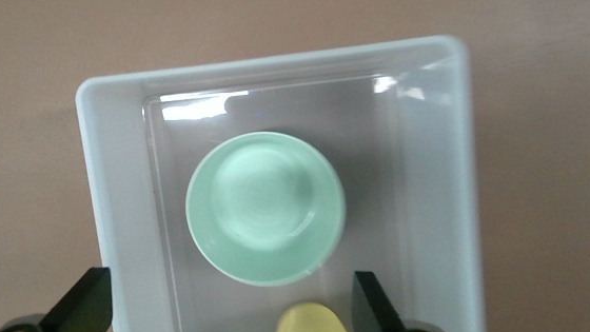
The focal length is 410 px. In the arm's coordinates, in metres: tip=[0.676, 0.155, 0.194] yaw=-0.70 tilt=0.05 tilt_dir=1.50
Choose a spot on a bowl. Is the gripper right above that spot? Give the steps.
Bowl: at (263, 206)
Going straight down, the gripper lands at: (254, 200)
Error right in the picture ≈ 0.007 m
Error up in the picture ≈ -0.006 m
Picture right, in the arm's axes = (cos(yaw), sin(yaw)) = (cos(-0.70), sin(-0.70)) = (0.765, -0.644)
Picture up, in the arm's axes = (-sin(yaw), cos(yaw)) = (0.644, 0.765)
Move = error right · picture right + error up · picture up = 0.007 · (0.765, -0.644) + (-0.006) · (0.644, 0.765) = (0.001, -0.009) m
New position = tip + move = (0.676, 0.155) + (0.001, -0.009) = (0.677, 0.146) m
Distance to move = √(0.001² + (-0.009)²) = 0.009 m
Lined up (within 0.02 m)? 0.009 < 0.02, so yes
